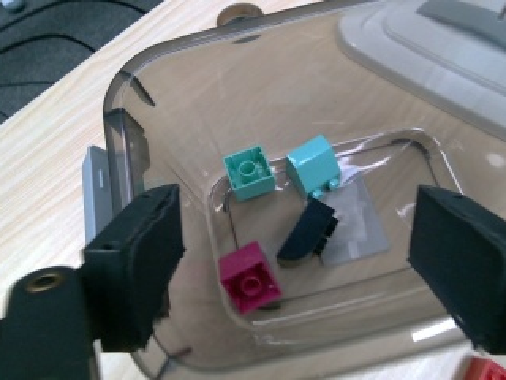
Would you mind estimating how wide the magenta brick near (x=247, y=277) is?
3.2 centimetres.
I'd like the distance from the camera to the block near (x=312, y=167).
25.1 centimetres.
In the actual world, the magenta brick near (x=247, y=277) is how far from the block near (x=312, y=167)?
9.1 centimetres.
